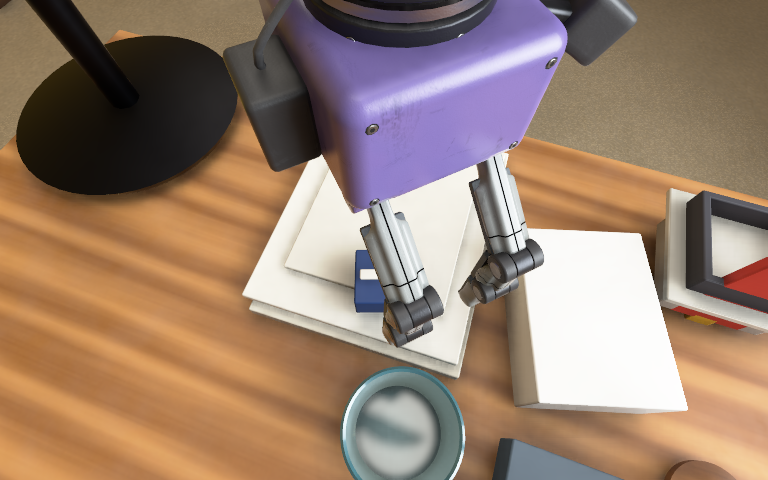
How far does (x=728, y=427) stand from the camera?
364mm

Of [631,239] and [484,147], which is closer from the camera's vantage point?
[484,147]

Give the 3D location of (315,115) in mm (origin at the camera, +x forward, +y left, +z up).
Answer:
(133, 23, 43)

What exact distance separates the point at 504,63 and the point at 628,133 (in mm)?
1713

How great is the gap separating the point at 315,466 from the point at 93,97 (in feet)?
1.725

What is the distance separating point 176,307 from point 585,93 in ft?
5.676

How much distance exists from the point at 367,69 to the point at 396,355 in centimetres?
31.3

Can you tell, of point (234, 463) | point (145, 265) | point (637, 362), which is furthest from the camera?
point (145, 265)

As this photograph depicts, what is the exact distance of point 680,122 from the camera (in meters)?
1.541

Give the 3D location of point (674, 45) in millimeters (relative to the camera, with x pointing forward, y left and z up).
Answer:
(1740, -1299, 869)

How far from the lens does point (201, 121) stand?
49.8 centimetres

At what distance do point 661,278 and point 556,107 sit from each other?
1.365 metres

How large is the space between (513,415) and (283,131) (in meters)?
0.347

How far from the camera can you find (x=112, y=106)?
0.499m

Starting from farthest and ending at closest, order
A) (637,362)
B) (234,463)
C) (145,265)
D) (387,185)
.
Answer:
(145,265), (234,463), (637,362), (387,185)

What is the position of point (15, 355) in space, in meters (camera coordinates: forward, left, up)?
(0.389, 0.368, -0.115)

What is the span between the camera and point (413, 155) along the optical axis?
13.0 cm

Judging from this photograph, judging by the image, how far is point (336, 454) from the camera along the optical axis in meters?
0.353

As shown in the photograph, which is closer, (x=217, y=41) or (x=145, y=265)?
(x=145, y=265)

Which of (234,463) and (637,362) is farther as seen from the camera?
(234,463)

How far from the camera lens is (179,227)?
454 millimetres

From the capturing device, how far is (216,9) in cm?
183.1

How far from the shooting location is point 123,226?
0.454 metres
